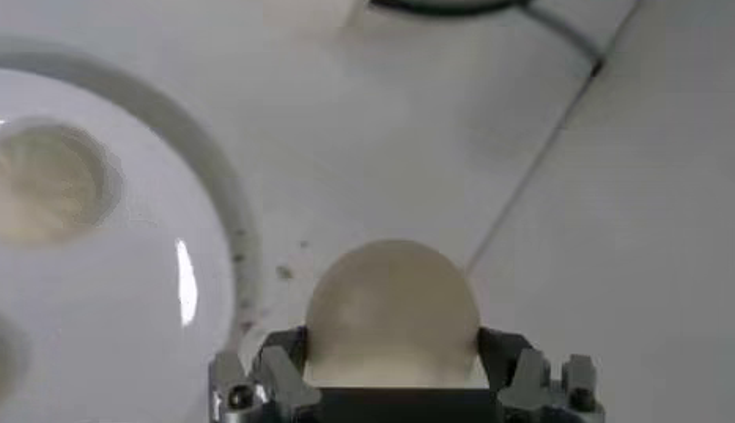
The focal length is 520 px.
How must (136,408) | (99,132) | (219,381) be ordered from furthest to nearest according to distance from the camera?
(136,408), (99,132), (219,381)

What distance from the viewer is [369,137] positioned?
45.6cm

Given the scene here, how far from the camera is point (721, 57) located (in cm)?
57.0

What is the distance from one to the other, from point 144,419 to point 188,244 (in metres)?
0.157

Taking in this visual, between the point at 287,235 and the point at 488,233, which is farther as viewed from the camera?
the point at 488,233

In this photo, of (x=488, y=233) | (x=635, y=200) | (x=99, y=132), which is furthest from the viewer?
(x=635, y=200)

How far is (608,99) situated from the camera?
0.529 m

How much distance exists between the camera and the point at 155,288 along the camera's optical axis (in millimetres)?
417

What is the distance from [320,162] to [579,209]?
284 mm

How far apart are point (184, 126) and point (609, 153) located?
422 millimetres

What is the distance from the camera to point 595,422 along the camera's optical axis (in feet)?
0.481

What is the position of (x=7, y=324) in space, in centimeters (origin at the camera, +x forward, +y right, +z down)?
(39.0, -27.5, 8.6)

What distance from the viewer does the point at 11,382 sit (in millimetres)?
398

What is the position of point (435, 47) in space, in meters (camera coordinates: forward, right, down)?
(0.461, 0.060, -0.146)

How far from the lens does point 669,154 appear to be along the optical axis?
56.9 centimetres

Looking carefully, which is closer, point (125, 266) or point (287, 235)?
point (125, 266)

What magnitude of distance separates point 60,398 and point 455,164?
39.1cm

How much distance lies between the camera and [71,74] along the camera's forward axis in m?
0.378

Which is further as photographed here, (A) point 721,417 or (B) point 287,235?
(A) point 721,417

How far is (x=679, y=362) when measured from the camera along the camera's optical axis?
0.631m

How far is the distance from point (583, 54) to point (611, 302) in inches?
10.81

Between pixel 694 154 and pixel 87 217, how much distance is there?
620mm

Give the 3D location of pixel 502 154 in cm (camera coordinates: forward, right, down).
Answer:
(50.0, 13.1, -5.5)
